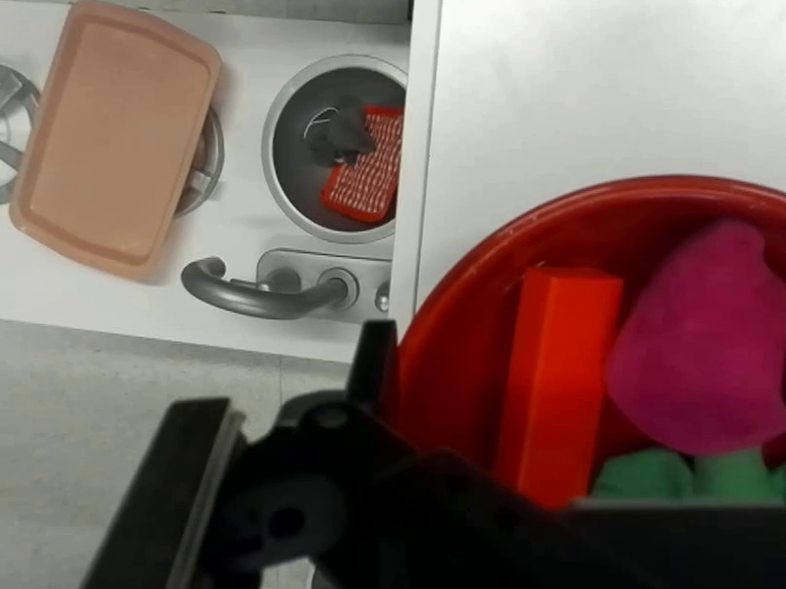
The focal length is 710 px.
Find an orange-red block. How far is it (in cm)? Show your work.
Location: (560, 376)
Edges: (508, 378), (606, 393)
Apparent size = sqrt((606 - 508)**2 + (393 - 378)**2) = 99 px
Actual size ~ 3.1 cm
Depth = focal length * actual size / apparent size = 710 * 3.1 / 99 = 22.2 cm
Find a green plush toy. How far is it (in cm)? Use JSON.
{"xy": [734, 476], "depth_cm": 21.8}
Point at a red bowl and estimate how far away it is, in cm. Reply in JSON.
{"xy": [691, 187], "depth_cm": 18.9}
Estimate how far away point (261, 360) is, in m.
1.129
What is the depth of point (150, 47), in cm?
62.3
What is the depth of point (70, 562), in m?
1.208
